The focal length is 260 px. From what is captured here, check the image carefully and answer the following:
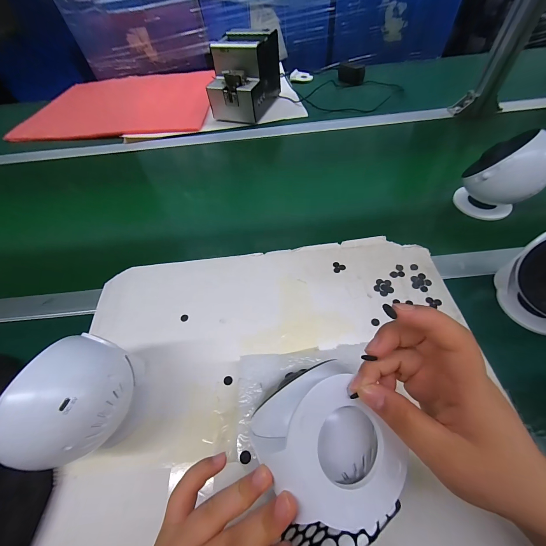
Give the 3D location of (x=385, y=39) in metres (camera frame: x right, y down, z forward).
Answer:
(0.384, -0.798, 0.882)

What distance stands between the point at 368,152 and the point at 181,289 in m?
1.076

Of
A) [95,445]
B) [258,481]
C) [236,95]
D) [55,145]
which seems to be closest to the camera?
[258,481]

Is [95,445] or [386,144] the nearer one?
[95,445]

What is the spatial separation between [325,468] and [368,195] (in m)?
1.226

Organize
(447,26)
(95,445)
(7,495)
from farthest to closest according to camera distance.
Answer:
(447,26) → (7,495) → (95,445)

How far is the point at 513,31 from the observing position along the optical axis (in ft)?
1.672

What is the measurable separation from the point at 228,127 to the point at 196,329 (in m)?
0.575

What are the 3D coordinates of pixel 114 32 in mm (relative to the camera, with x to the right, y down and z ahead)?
(-492, -746, 798)

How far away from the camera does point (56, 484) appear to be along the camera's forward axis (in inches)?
10.16

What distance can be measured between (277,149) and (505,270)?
1.019 m

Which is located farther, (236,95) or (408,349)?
(236,95)

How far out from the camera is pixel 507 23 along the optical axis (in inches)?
20.11

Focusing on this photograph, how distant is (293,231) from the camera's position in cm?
136.9

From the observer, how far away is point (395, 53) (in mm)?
908

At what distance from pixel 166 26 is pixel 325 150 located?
2.281 ft

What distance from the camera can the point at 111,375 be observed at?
0.766 feet

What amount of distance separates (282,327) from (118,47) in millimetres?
1066

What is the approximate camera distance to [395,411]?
0.503 feet

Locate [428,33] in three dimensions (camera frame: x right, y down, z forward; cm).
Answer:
(51.8, -79.6, 85.7)

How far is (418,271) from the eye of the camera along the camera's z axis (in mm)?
372

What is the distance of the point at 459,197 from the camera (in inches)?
17.88

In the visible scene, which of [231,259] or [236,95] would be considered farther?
[236,95]
